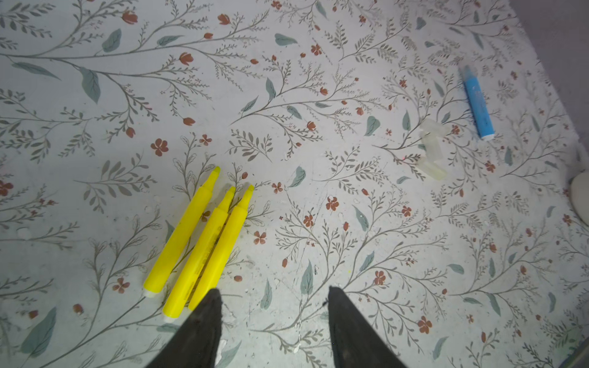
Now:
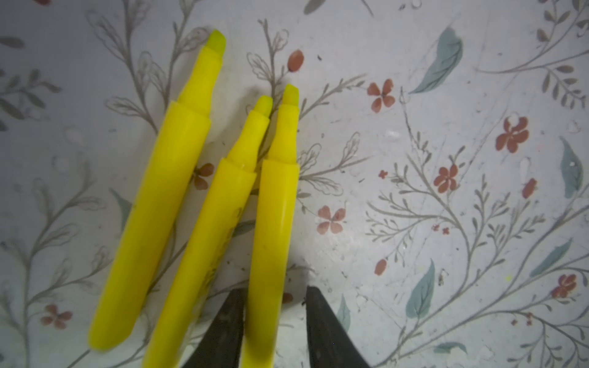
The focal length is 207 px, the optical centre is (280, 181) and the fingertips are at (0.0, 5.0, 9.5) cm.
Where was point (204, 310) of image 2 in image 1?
[197, 284]
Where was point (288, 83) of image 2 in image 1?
[241, 182]
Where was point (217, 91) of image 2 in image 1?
[215, 184]
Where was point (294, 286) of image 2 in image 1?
[243, 271]
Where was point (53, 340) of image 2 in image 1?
[114, 301]
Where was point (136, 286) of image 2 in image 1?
[166, 270]
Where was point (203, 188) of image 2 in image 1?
[205, 221]
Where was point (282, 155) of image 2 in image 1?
[243, 205]
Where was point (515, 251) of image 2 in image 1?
[348, 257]
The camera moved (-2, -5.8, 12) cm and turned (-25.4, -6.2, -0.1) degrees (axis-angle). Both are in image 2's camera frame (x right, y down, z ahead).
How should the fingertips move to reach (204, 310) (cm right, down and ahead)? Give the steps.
Match in image 1: (197, 284)
Lens distortion: small
Corrected for the turn = (197, 284) rotated by (25.4, 6.2, 0.1) degrees = (229, 183)
Shift in y = 183 - 310 = -127 px
Pixels from centre = 183 - 181 = 2 px
Depth = (focal length * move down - pixels from centre * move ahead) / shift = (207 * (-5.8) - 2 * 12) / (-127) = (-1200.6 - 24) / (-127) = -1224.6 / (-127) = 9.6 cm
Right of the camera ≈ -3.5 cm
Down from the camera ≈ 5.6 cm
From the fingertips = (right, down, depth) - fingertips = (-3.5, 5.6, 9.6) - (0.0, 5.0, 9.5) = (-3.5, 0.6, 0.1) cm
Would closing now pinch that exact spot? maybe
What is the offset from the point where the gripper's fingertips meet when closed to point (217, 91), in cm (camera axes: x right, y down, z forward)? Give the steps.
Match in image 1: (215, 184)
Lens distortion: small
Corrected for the turn = (215, 184) rotated by (25.4, 6.2, 0.1) degrees = (234, 88)
Shift in x = 234 - 217 = 17 px
Pixels from centre = 234 - 280 = -46 px
Depth = (focal length * move right - pixels from centre * move ahead) / shift = (207 * (-2) - (-46) * 12) / 17 = (-414 - (-552)) / 17 = 138 / 17 = 8.1 cm
Right of the camera ≈ -2.5 cm
Down from the camera ≈ -3.3 cm
From the fingertips = (right, down, depth) - fingertips = (-2.5, -3.3, 8.1) - (0.0, 5.0, 9.5) = (-2.5, -8.3, -1.4) cm
Would closing now pinch that exact spot? no
